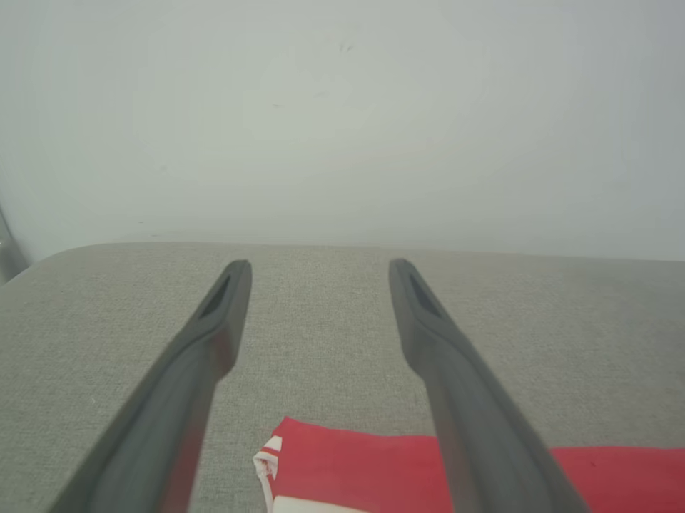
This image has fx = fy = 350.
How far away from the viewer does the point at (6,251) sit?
The camera is separated from the point at (6,251) by 68.0 centimeters.
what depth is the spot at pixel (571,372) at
The picture puts the spot at pixel (571,372) at a depth of 30.8 centimeters.
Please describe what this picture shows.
Two grey gripper fingers extend over a grey, fabric-like surface in front of a plain pale wall, with a red and white item lying at the bottom of the view.
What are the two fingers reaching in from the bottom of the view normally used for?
Grasping and holding objects.
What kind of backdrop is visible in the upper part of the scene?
The backdrop is a plain, pale wall with a few faint marks.
